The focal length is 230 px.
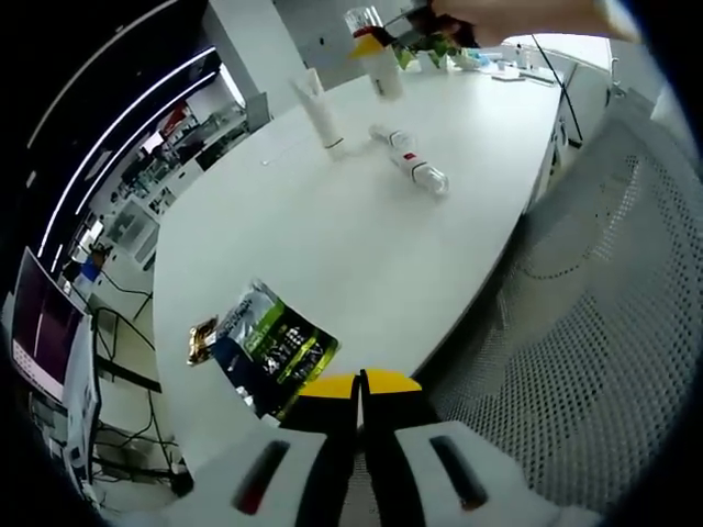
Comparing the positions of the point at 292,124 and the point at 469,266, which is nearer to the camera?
the point at 469,266

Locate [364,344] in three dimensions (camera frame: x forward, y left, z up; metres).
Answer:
(0.195, -0.008, -0.071)

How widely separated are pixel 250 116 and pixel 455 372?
2446 millimetres

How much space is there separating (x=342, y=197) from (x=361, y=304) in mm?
179

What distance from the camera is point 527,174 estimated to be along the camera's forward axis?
0.25 m

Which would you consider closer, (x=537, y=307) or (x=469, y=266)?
(x=537, y=307)

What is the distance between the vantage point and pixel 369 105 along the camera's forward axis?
0.59 m

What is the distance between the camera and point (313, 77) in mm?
300

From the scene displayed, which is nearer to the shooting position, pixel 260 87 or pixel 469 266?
pixel 469 266

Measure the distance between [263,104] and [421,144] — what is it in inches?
78.34

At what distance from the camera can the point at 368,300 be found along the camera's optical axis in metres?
0.22

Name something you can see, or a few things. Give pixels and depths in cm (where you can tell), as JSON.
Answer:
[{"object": "white table", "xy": [330, 242], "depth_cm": 28.2}, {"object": "small gold packet", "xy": [201, 340], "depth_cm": 25.7}, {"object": "white tube", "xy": [322, 112], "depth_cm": 33.3}, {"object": "small clear bottle", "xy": [413, 170]}]

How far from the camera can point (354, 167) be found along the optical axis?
0.37 meters

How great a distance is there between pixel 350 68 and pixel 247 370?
3.60m

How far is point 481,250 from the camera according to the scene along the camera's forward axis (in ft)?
0.69

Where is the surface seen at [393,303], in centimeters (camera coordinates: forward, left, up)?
(20.9, -3.5, -3.7)

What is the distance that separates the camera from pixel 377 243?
0.26 metres

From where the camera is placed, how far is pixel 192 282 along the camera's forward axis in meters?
0.35
